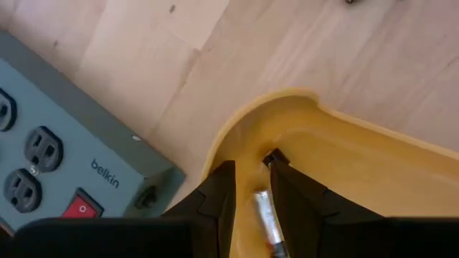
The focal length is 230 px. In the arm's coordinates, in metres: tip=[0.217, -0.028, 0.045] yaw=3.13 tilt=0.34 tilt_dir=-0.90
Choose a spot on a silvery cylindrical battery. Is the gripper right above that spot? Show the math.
Silvery cylindrical battery: at (262, 194)
Spot straight below the gripper: (262, 153)
Gap right in the picture ≈ 0.000 m
Gap up in the picture ≈ -0.027 m
Picture right, in the arm's axes = (cos(yaw), sin(yaw)) = (cos(3.13), sin(3.13)) = (-1.000, 0.012)
Picture up, in the arm's axes = (-sin(yaw), cos(yaw)) = (-0.012, -1.000)
Move = gap right * picture right + gap up * picture up = 0.000 * (-1.000, 0.012) + (-0.027) * (-0.012, -1.000) = (0.000, 0.027) m
Goal = tip + move = (0.217, -0.028) + (0.000, 0.027) = (0.217, -0.001) m
Distance to move = sqrt(0.000^2 + 0.027^2) = 0.027 m
Lined up (within 0.02 m)? 0.027 >= 0.02, so no
